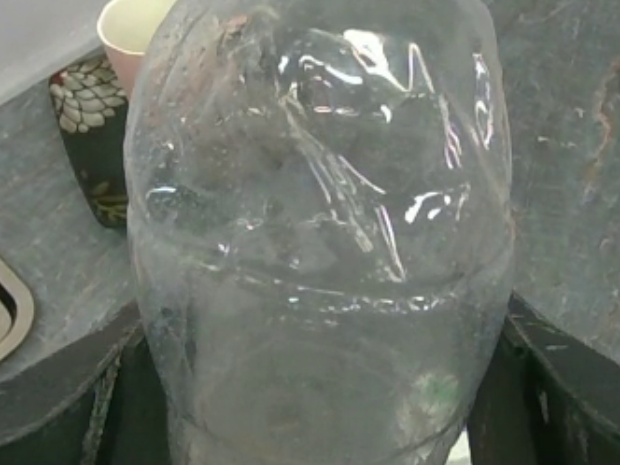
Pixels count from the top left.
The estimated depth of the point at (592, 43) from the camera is 665 millimeters.
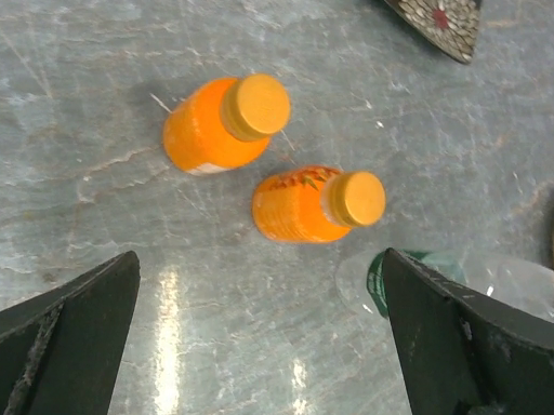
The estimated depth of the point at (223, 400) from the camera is 357 millimeters.
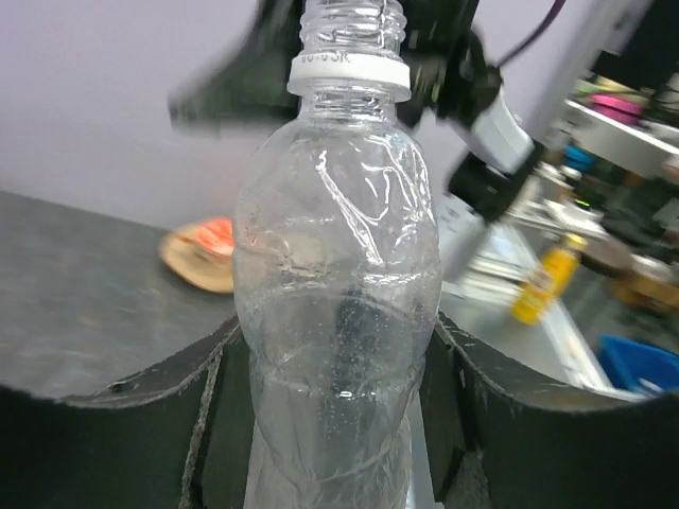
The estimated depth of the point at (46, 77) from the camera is 725 millimeters.
